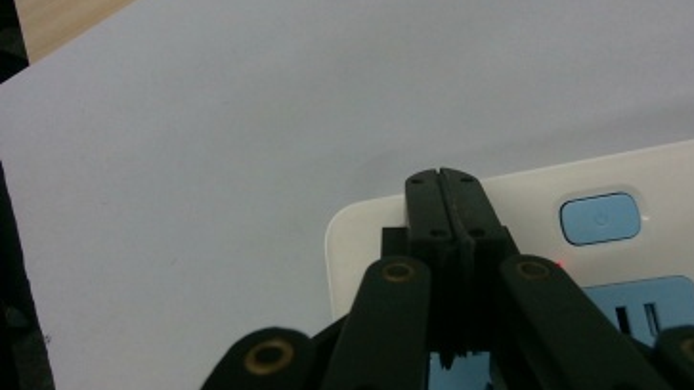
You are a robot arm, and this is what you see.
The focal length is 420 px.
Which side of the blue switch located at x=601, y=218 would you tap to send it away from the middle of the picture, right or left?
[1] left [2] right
[1] left
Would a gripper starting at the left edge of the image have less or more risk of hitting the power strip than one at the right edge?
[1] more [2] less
[2] less
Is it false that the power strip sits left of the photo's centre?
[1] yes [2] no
[1] yes
